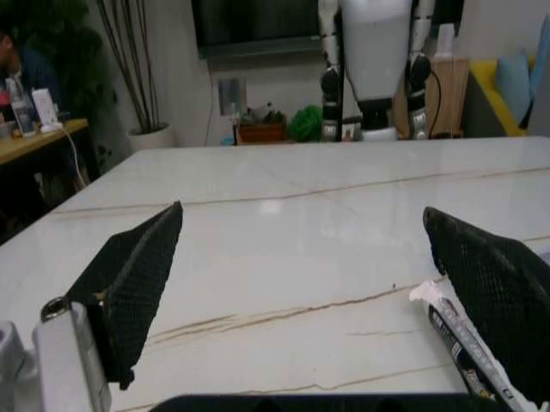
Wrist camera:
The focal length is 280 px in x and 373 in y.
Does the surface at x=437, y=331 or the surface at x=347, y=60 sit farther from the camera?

The surface at x=347, y=60

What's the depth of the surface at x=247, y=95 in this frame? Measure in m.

2.53 meters

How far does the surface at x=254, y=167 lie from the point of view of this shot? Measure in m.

0.80 meters

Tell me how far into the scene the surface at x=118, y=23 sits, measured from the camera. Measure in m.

2.34 meters

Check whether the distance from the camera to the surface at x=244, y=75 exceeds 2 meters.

Yes

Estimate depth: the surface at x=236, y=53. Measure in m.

2.32 meters

